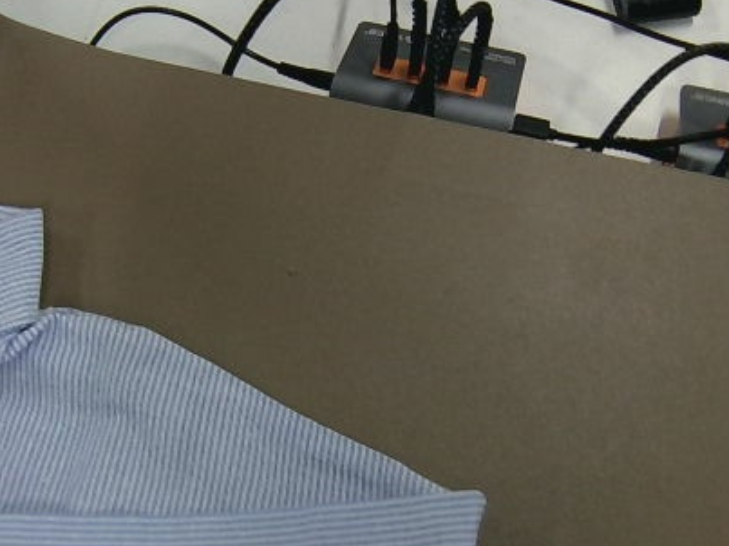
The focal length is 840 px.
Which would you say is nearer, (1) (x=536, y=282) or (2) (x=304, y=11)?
(1) (x=536, y=282)

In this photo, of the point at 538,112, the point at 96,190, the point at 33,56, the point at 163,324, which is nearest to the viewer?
the point at 163,324

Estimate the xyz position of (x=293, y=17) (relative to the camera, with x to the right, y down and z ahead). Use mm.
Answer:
(-41, -148, 494)

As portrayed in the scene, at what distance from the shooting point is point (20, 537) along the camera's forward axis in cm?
26.9

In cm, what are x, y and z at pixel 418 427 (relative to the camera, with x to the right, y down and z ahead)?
(1.9, 5.4, 29.2)

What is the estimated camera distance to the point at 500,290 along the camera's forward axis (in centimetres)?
31.4

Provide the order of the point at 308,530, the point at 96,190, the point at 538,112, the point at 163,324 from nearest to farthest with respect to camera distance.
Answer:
the point at 308,530 → the point at 163,324 → the point at 96,190 → the point at 538,112

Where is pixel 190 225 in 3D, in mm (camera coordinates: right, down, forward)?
(-67, -19, 322)

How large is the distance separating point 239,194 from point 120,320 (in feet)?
0.223

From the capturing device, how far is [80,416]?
0.289m

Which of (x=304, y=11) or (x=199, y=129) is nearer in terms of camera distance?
(x=199, y=129)

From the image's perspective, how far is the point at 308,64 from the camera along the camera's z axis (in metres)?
0.480

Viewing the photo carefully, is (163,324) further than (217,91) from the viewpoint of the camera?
No

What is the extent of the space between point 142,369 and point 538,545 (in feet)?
0.490

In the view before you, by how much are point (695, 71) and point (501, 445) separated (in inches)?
11.18

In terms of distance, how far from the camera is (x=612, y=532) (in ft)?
0.916

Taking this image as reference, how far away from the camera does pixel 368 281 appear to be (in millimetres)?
315

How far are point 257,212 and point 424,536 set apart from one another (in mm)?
138

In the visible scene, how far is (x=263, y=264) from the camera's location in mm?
316

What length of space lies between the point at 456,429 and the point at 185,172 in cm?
14.6

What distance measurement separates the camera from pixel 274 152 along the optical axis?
33.6 cm

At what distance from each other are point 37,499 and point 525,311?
0.608 ft

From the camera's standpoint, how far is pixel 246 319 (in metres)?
0.308
